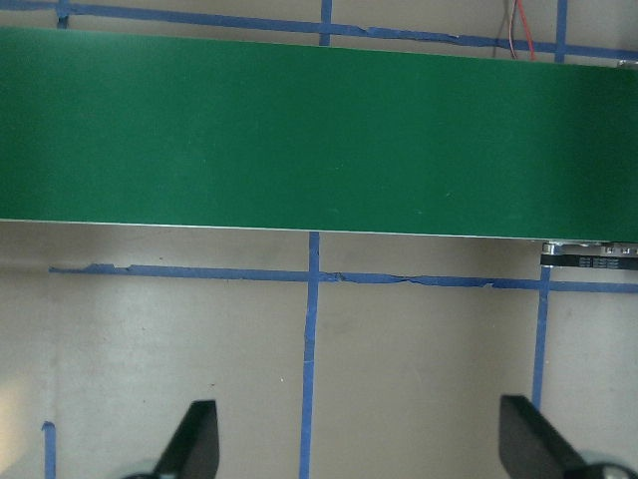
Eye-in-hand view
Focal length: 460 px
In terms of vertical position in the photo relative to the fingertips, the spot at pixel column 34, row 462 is further down.
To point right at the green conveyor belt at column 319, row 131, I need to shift 0.014 meters left and 0.121 meters up.
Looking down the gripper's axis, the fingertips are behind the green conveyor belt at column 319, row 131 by 0.235 meters.
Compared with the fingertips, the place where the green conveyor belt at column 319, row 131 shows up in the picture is higher.
